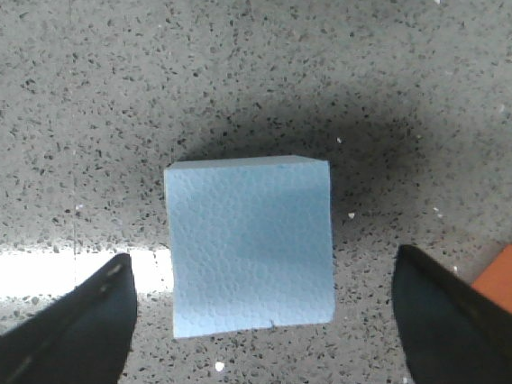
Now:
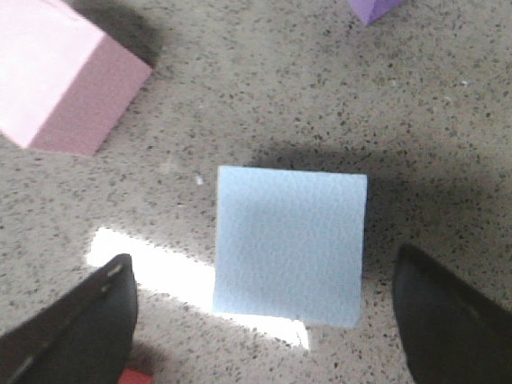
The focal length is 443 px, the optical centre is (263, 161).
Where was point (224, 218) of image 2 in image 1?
moved
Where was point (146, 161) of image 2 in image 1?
out of view
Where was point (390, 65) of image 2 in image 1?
out of view
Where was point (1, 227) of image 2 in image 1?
out of view
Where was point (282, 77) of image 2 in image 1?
out of view
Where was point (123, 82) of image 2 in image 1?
out of view
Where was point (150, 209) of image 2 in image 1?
out of view
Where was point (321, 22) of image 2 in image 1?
out of view
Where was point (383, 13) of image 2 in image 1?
out of view
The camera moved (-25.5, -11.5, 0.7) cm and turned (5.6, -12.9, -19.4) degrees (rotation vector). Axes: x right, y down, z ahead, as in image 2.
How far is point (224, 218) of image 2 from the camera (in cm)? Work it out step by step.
Match in image 1: it moved, so can't triangulate
Depth ~ 17.1 cm
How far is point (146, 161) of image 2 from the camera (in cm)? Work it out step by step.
Match in image 1: out of view, so can't triangulate
Depth ~ 24.2 cm
